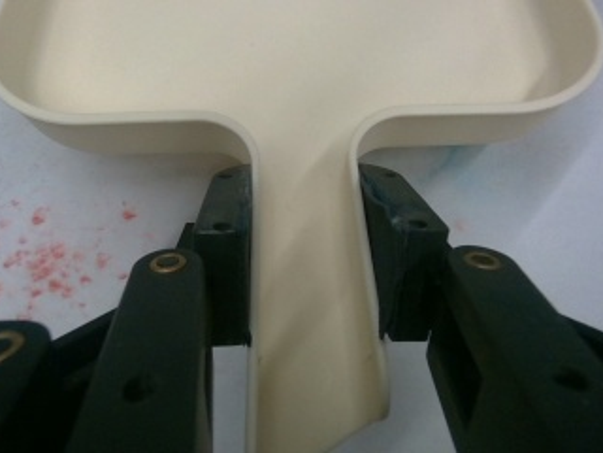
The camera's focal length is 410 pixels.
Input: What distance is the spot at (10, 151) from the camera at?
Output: About 0.14 metres.
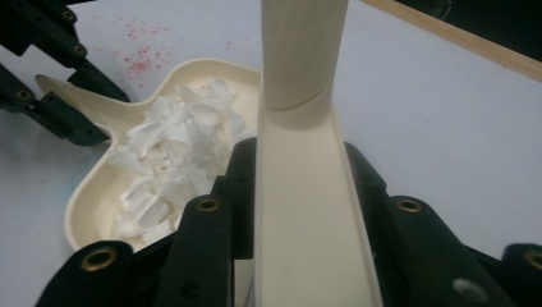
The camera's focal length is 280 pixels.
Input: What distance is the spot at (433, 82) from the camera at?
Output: About 0.28 metres.
